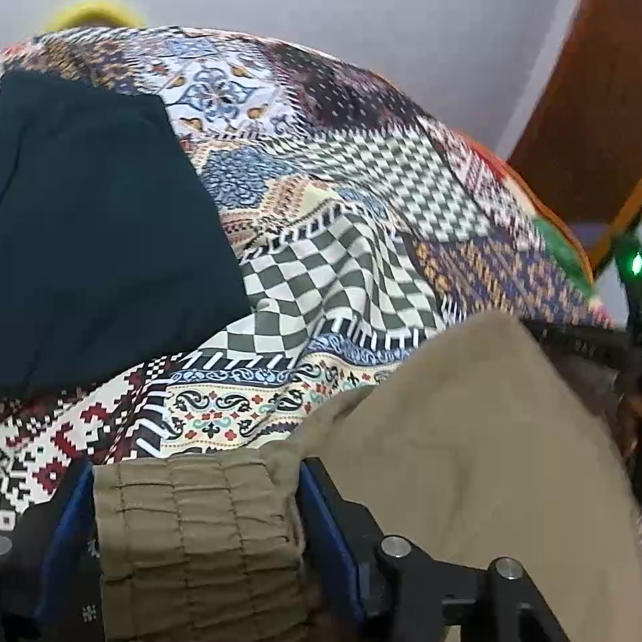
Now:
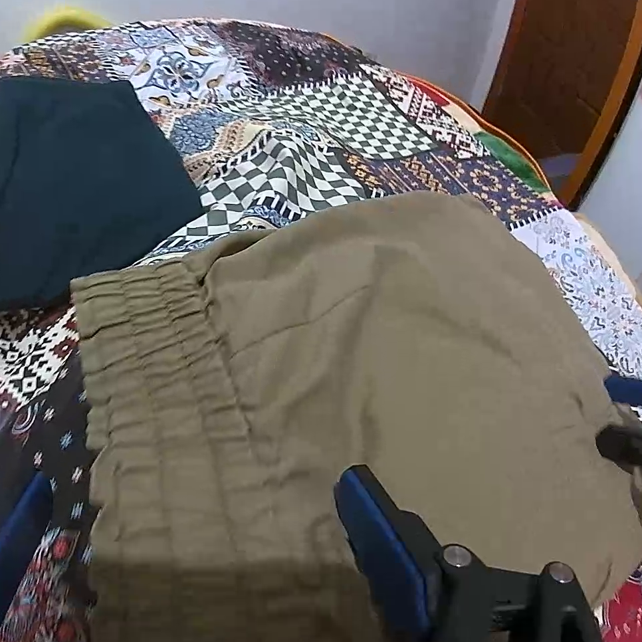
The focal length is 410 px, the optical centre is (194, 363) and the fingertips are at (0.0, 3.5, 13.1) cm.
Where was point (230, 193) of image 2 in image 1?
[283, 282]
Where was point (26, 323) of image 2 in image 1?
[4, 405]
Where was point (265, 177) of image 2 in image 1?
[333, 275]
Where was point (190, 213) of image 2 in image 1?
[229, 302]
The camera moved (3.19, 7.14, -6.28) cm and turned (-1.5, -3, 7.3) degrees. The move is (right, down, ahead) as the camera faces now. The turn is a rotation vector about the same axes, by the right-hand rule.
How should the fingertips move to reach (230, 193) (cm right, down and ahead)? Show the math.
In image 1: (283, 282)
Lens distortion: small
Without the rotation = (283, 282) rotated by (1.5, 3, -7.3) degrees = (294, 257)
Shift in x = 294 - 230 = 64 px
Pixels from centre = 294 - 194 = 100 px
Depth = (focal length * move right - pixels from centre * move ahead) / shift = (410 * 3.19 - 100 * (-6.28)) / 64 = (1307.9 - (-628)) / 64 = 1935.9 / 64 = 30.2 cm
Right of the camera ~ 2.9 cm
Down from the camera ~ -13.5 cm
Offset = (right, down, depth) - fingertips = (2.9, -13.5, 30.2) - (0.0, 3.5, 13.1) = (2.9, -17.0, 17.1) cm
Between the fingers? no
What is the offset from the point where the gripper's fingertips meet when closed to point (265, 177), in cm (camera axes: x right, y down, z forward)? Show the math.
In image 1: (333, 275)
Lens distortion: large, but it has little effect on this depth
Without the rotation = (333, 275) rotated by (1.5, 3, -7.3) degrees = (345, 243)
Shift in x = 345 - 265 = 80 px
Pixels from centre = 345 - 194 = 151 px
Depth = (focal length * move right - pixels from centre * move ahead) / shift = (410 * 3.19 - 151 * (-6.28)) / 80 = (1307.9 - (-948.28)) / 80 = 2256.18 / 80 = 28.2 cm
Right of the camera ~ 5.3 cm
Down from the camera ~ -14.0 cm
Offset = (right, down, depth) - fingertips = (5.3, -14.0, 28.2) - (0.0, 3.5, 13.1) = (5.3, -17.5, 15.1) cm
Between the fingers? no
